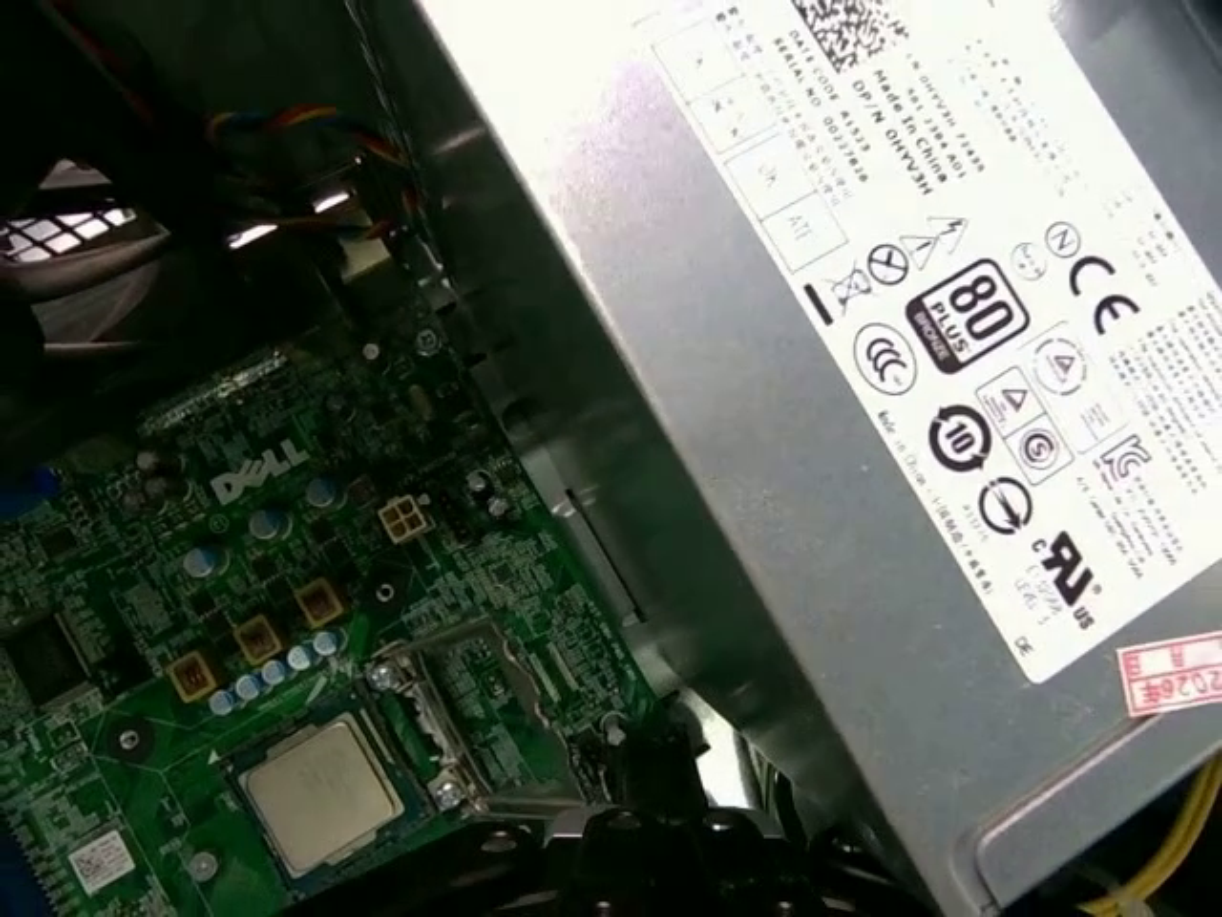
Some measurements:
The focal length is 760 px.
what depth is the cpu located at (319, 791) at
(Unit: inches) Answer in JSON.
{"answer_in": 7.6}
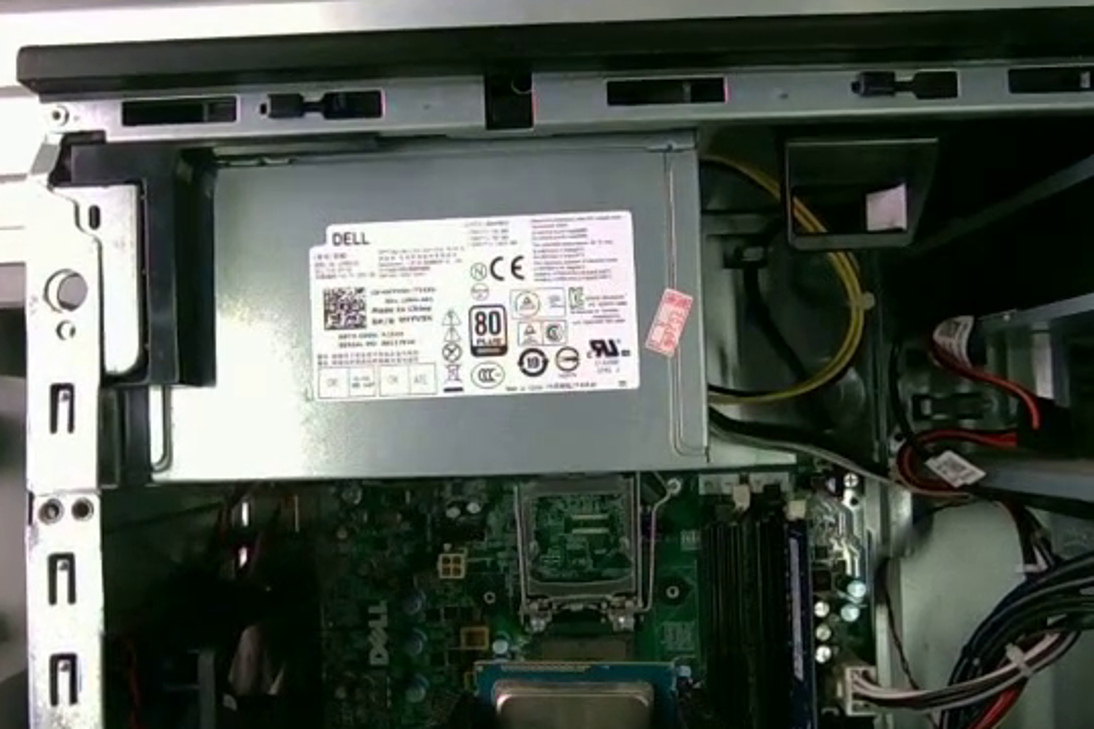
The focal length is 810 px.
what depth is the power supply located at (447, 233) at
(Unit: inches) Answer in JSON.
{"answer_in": 7.6}
